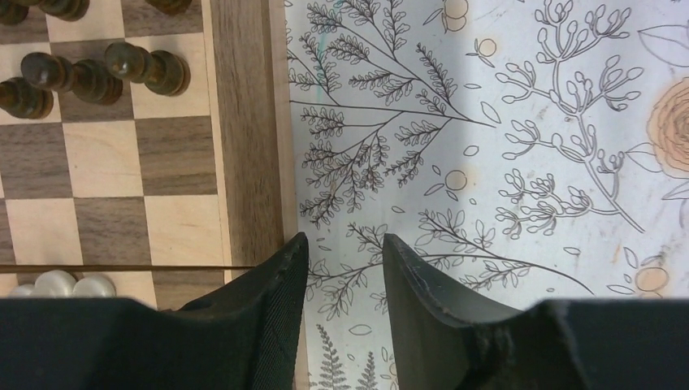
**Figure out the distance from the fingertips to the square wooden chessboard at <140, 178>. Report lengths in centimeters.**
8.6 centimeters

